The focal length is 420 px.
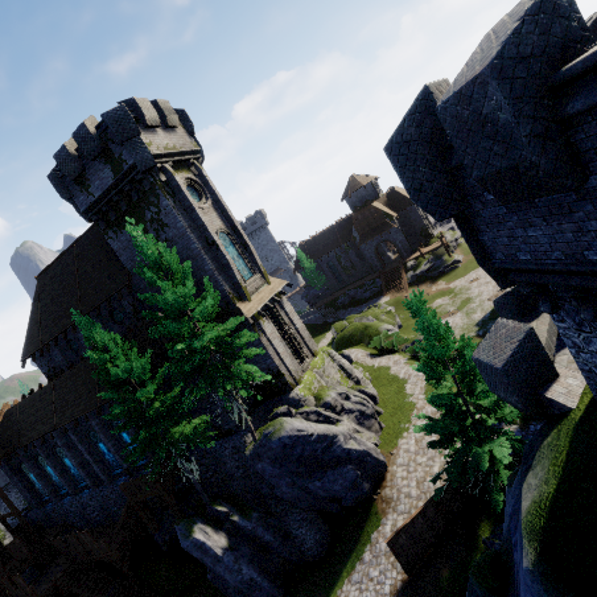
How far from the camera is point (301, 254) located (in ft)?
219

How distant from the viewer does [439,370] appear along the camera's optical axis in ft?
60.1

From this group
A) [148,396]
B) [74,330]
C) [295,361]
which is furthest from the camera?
[74,330]

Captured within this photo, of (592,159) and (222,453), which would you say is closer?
(592,159)

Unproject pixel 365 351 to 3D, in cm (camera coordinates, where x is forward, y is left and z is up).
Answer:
(4122, -632, -514)

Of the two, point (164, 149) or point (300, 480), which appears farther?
point (164, 149)

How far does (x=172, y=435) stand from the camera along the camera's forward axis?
22.9 metres

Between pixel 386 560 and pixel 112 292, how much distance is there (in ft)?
75.5

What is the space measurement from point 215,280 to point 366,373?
55.0ft

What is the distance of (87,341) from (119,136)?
11683 millimetres

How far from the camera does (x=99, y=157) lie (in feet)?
81.9

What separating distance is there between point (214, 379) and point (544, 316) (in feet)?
46.9

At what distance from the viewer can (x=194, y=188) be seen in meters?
28.4

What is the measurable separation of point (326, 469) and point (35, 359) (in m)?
26.4

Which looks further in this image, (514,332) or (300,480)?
(300,480)

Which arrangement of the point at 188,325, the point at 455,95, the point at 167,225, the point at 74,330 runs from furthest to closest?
the point at 74,330, the point at 167,225, the point at 188,325, the point at 455,95

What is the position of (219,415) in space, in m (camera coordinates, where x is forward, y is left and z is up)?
(26.00, 4.95, -7.25)

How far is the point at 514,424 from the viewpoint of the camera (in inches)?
906

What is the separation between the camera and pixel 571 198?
5.77 meters

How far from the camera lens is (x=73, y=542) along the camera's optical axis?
29.3 meters

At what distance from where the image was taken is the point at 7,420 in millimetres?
35988

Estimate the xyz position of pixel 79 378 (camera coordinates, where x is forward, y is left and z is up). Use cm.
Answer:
(3055, 1634, -592)

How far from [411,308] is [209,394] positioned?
13.9m
